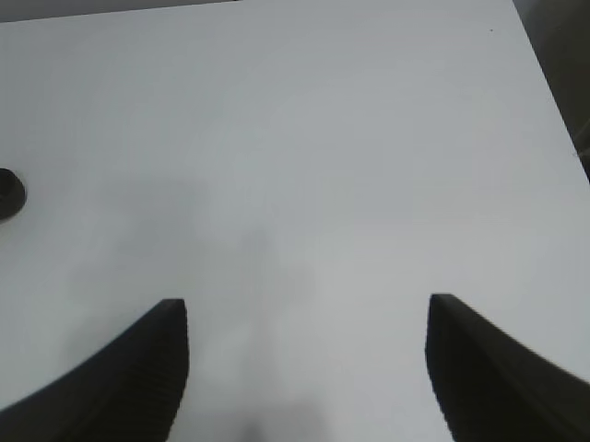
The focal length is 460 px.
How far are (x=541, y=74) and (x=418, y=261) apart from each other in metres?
0.288

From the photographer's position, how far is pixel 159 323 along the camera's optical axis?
0.330 ft

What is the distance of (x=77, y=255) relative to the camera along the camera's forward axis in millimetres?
397

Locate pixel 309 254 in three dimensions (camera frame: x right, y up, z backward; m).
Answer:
(0.012, -0.042, -0.392)

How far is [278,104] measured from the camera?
1.633 feet

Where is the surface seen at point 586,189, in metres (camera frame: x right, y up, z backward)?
(0.265, 0.015, -0.423)

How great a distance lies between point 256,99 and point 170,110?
0.307ft

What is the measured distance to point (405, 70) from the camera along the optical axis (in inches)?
20.59

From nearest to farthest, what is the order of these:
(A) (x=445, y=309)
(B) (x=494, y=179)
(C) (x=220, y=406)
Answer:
(A) (x=445, y=309) → (C) (x=220, y=406) → (B) (x=494, y=179)

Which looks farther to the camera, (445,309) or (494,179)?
(494,179)

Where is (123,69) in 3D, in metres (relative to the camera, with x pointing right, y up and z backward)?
(-0.199, 0.157, -0.538)

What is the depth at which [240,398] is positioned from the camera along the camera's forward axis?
32.8 centimetres

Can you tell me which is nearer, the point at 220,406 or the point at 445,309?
the point at 445,309

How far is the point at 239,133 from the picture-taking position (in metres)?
0.475

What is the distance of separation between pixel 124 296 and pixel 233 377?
0.368ft

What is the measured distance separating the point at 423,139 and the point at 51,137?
380 millimetres

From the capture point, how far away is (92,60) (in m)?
0.550

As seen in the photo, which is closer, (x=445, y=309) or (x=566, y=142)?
(x=445, y=309)

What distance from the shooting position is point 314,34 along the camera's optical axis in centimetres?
56.7

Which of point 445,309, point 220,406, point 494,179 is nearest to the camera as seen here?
point 445,309

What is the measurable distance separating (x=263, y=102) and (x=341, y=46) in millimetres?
129

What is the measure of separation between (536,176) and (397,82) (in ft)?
0.573

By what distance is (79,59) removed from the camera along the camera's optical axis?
550 mm
